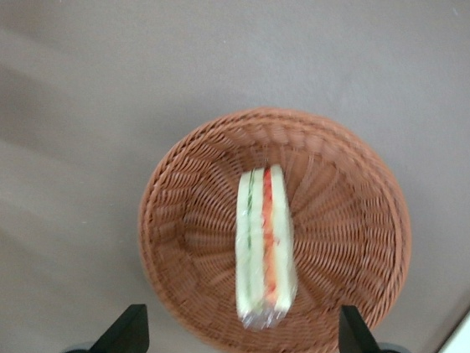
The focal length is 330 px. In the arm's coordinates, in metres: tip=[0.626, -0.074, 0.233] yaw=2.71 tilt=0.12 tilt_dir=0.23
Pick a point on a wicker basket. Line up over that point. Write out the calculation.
Wicker basket: pixel (369, 217)
Spot straight below the gripper: (272, 222)
Offset right in the image: about 0.103 m
Offset up in the image: about -0.012 m
Image right, in the arm's axes = (cos(yaw), sin(yaw)) = (cos(2.71), sin(2.71)) = (-0.908, 0.418)
Image up, in the arm's axes = (-sin(yaw), cos(yaw)) = (-0.418, -0.908)
Move = offset right * image right + offset up * image up = 0.103 * (-0.908, 0.418) + (-0.012) * (-0.418, -0.908) = (-0.089, 0.054) m
Goal = tip + move = (0.626, -0.074) + (-0.089, 0.054) = (0.537, -0.020) m
Length of the move = sqrt((-0.089)^2 + 0.054^2) = 0.104 m
Lined up before the move (within 0.02 m)? 0.104 >= 0.02, so no
